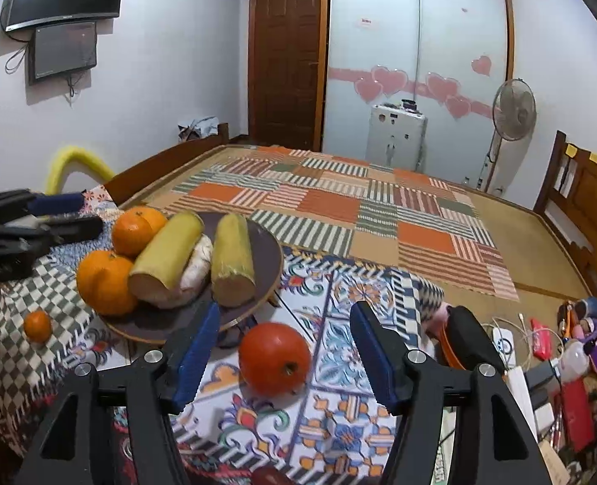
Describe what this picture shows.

Robot grippers are over colourful patterned cloths in a room, with assorted produce in front of them and a clutter of small items on the right.

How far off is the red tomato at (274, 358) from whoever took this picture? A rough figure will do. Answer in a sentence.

Its depth is about 139 mm.

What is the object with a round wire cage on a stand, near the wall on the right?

An electric fan

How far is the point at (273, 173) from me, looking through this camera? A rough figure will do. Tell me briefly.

987 mm from the camera.

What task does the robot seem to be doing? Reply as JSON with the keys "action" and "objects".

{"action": "pick and place", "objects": "fruit and vegetables"}

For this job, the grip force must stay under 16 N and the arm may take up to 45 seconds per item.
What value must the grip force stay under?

The grip force must stay under 16 N.

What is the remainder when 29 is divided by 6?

The remainder is 5.

